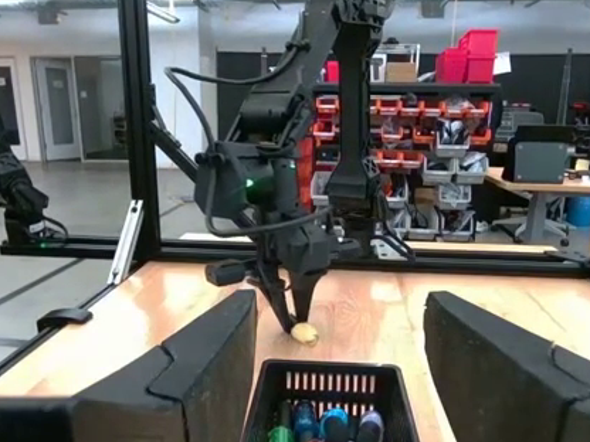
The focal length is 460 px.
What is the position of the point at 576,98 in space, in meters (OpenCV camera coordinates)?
(2.818, -1.227, 4.604)

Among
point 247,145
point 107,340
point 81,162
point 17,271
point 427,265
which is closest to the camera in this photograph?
point 247,145

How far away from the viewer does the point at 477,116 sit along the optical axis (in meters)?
2.17

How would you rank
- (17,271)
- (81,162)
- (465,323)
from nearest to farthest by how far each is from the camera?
(465,323), (17,271), (81,162)

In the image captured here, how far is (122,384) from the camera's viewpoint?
6.0cm

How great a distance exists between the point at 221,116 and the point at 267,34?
113.5 cm

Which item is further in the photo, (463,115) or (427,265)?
(463,115)

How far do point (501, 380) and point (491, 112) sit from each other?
2.37 meters

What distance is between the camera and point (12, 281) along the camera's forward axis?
3.07 meters

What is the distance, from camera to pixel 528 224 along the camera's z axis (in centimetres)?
225.4

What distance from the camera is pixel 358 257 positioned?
0.76 metres

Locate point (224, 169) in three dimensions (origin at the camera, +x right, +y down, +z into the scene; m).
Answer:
(-0.068, -0.050, 0.443)

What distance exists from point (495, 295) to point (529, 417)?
65.1 centimetres

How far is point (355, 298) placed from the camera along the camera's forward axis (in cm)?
65.5

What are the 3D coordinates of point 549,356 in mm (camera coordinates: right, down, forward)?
(39, 21, 70)

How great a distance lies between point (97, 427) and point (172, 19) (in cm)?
547.2

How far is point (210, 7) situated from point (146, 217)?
4806mm

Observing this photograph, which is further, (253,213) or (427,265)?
(427,265)

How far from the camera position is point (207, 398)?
6.6 centimetres

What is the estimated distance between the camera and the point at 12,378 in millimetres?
453

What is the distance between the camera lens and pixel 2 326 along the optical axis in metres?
2.45

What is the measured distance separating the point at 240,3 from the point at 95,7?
1610 mm

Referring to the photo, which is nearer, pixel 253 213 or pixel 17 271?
pixel 253 213
